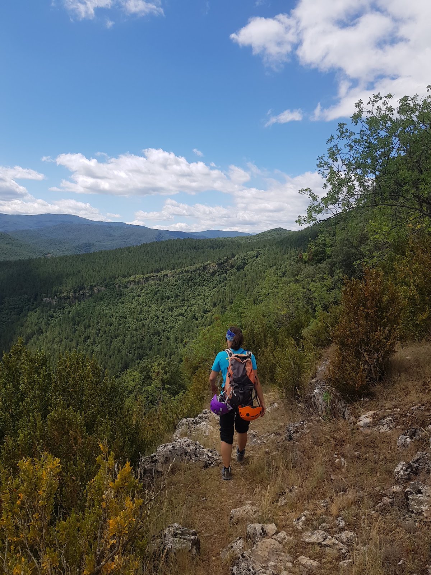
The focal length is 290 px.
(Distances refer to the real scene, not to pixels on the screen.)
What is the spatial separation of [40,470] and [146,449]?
13.1 feet

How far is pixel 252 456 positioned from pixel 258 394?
4.86 feet

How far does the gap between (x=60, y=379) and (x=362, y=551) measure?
5.39 meters

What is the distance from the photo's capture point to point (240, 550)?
2.90 meters

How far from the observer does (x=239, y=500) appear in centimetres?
394

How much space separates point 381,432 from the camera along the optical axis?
156 inches

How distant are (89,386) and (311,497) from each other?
13.4ft

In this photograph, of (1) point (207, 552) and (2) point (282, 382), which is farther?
(2) point (282, 382)

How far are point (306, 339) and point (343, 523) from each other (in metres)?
7.89

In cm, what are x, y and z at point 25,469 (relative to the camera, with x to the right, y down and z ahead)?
(-140, 134, 211)

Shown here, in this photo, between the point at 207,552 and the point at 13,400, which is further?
the point at 13,400

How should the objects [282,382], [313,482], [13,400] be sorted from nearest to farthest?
[313,482]
[13,400]
[282,382]

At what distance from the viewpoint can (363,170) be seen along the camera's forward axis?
838cm

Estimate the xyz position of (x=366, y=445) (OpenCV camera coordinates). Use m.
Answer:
(2.02, 2.11, 3.83)

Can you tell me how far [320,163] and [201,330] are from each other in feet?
77.3

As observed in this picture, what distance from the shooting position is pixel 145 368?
51531mm

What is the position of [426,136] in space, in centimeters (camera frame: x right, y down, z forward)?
(557, -399, 757)

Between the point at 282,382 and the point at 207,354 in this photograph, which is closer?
the point at 282,382

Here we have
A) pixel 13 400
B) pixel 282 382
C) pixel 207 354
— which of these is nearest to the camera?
pixel 13 400

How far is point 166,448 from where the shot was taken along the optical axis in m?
5.14

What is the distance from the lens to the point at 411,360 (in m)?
5.38

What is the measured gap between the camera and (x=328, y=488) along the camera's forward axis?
339 centimetres

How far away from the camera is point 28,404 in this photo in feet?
16.5
